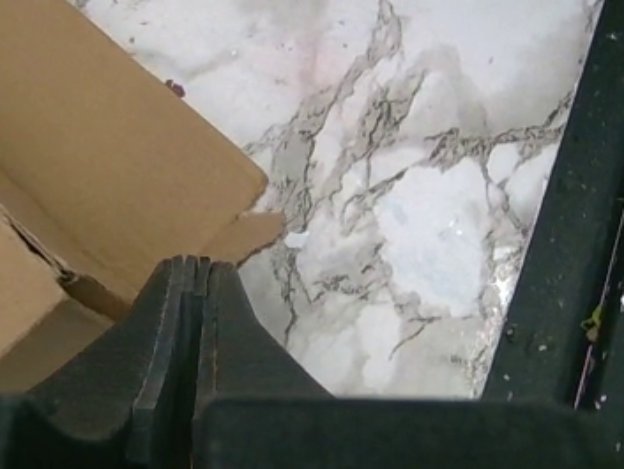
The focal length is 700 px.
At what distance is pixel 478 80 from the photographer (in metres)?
0.270

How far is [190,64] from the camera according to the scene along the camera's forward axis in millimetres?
265

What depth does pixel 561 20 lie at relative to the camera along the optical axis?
28.4cm

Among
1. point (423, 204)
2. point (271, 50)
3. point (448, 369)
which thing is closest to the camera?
point (448, 369)

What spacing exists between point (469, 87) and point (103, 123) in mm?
138

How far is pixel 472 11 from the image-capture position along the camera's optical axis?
28.4 cm

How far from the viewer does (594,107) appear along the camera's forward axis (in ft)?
0.885

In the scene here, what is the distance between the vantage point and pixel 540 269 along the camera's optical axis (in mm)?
246

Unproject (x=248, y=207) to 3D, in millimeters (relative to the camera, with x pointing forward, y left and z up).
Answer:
(233, 22, 9)

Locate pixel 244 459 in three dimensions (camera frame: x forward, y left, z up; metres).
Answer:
(0.033, 0.003, -0.010)

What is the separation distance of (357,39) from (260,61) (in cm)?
4.0

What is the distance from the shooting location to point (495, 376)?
0.769 ft

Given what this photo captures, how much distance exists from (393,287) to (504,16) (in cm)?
12.6

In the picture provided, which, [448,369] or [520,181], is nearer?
[448,369]

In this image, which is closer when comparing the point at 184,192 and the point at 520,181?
the point at 184,192

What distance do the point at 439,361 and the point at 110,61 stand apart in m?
0.156

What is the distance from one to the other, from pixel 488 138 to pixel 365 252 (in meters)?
0.065

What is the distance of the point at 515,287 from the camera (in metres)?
0.239

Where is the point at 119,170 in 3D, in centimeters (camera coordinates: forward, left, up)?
(23.6, 6.7, 2.2)

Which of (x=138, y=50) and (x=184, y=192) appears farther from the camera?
(x=138, y=50)

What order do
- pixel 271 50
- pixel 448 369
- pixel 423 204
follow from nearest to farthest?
pixel 448 369
pixel 423 204
pixel 271 50

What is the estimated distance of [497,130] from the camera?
0.262m

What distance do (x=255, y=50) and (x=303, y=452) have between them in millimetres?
251
